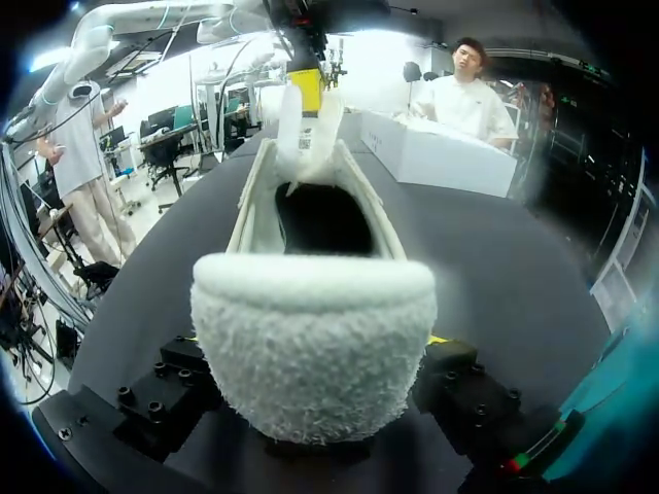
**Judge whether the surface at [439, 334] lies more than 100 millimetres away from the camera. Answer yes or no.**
Yes.

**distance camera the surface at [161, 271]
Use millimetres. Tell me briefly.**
In camera coordinates, the surface at [161, 271] has a depth of 187 millimetres.

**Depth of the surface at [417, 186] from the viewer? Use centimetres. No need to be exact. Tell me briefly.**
The surface at [417, 186] appears at a camera distance of 35 centimetres.

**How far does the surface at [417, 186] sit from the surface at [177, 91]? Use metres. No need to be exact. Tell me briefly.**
Taking depth into account, the surface at [177, 91] and the surface at [417, 186] are 5.04 metres apart.

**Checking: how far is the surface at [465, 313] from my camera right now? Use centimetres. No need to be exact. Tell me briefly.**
In this image, the depth of the surface at [465, 313] is roughly 15 centimetres.

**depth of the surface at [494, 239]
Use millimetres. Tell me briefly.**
The camera is separated from the surface at [494, 239] by 234 millimetres.

